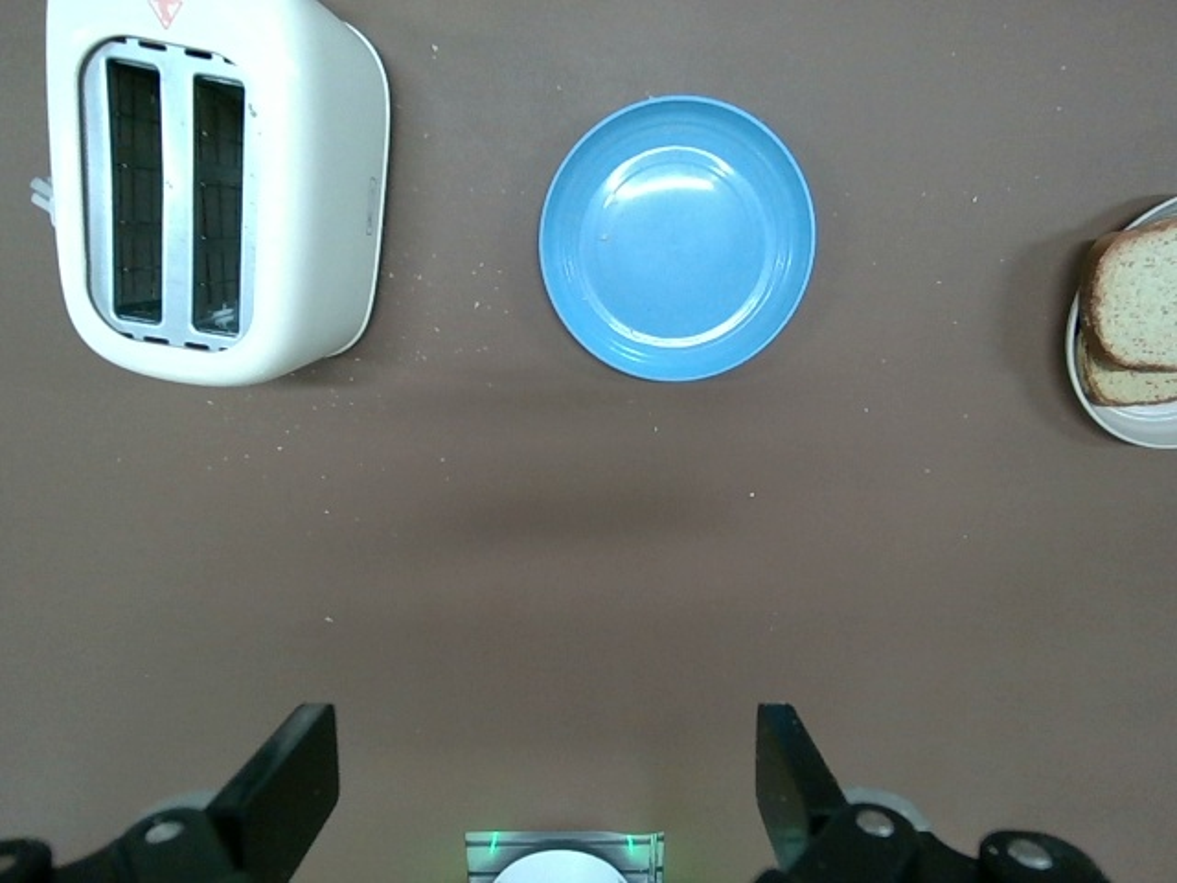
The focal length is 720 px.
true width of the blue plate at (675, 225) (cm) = 19.6
